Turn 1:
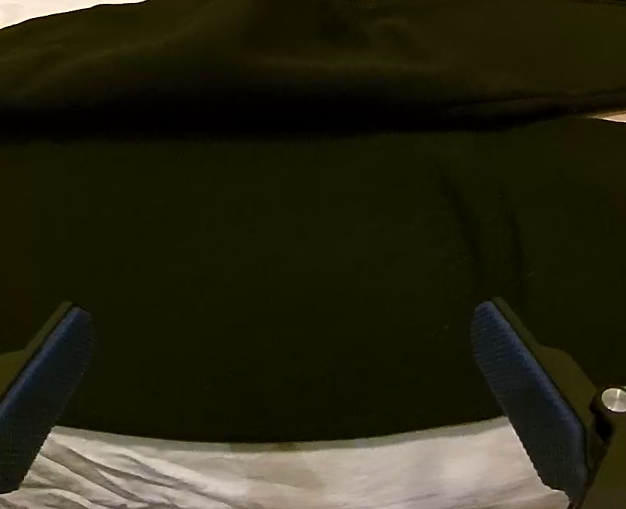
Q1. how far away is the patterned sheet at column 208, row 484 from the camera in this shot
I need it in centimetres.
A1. 15.3 cm.

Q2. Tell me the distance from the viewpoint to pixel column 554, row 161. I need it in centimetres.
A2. 21.2 cm.

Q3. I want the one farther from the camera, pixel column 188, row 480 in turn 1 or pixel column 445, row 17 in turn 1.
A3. Pixel column 445, row 17 in turn 1.

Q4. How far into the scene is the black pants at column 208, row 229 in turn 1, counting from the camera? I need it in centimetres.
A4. 19.8 cm.

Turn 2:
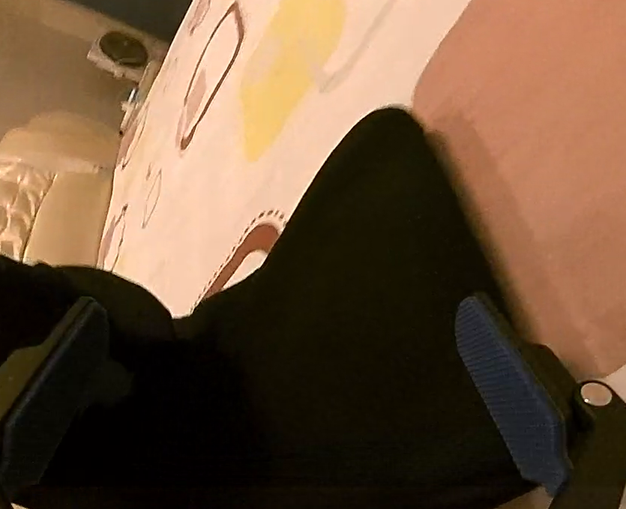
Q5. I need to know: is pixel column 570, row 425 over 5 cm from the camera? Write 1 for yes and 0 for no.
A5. 1

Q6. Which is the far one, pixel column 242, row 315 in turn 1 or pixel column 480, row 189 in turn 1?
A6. Pixel column 480, row 189 in turn 1.

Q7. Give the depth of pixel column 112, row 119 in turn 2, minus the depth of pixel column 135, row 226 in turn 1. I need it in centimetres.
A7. 224.3 cm.

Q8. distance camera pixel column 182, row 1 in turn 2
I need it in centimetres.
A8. 267.2 cm.

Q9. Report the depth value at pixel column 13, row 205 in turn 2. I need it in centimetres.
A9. 151.1 cm.

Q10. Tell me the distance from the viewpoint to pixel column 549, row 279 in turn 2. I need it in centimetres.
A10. 13.9 cm.

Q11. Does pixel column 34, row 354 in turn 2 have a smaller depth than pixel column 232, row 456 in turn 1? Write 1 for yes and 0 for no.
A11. 1

